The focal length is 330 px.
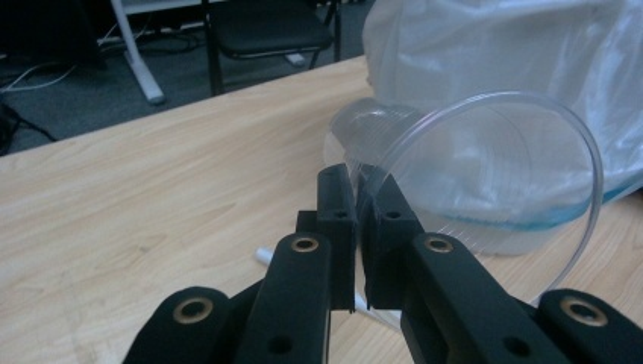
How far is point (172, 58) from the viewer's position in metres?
1.744

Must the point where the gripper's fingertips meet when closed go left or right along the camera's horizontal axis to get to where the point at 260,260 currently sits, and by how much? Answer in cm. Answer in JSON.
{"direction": "left", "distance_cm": 6.6}

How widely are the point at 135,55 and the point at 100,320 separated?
1.676 metres

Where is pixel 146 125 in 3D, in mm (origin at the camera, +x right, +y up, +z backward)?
(-225, 74, -422)

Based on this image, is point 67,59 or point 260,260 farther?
point 67,59

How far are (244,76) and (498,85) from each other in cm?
148.2

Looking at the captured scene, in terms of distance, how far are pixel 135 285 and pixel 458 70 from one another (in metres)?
0.294

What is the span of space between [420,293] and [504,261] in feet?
0.992

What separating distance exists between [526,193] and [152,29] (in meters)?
2.157

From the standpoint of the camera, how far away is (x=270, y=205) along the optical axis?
0.347 m

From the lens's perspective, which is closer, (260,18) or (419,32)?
(419,32)

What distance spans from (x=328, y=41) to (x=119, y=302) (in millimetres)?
1002

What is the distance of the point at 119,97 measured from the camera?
1469 millimetres

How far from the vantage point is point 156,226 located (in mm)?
318

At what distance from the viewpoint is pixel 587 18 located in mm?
158

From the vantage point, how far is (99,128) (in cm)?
132.5

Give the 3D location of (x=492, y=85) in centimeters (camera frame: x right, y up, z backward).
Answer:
(10.1, 5.7, -19.3)

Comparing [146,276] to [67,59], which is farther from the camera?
[67,59]

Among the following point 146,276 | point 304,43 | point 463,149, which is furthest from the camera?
point 304,43

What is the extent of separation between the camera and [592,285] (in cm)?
30.8

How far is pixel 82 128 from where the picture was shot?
1.319m

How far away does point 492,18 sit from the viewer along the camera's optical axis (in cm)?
16.6

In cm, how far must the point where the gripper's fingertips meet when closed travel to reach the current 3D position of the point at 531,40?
13.9

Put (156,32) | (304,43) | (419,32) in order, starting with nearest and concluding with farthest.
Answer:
(419,32), (304,43), (156,32)

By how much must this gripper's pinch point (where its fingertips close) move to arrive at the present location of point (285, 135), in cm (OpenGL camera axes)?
(-5.6, 6.2, -31.6)

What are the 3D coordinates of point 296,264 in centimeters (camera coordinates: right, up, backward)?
(-0.5, -1.7, -6.6)

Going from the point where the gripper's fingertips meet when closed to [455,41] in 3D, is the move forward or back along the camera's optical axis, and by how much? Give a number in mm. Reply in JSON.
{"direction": "forward", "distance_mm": 71}
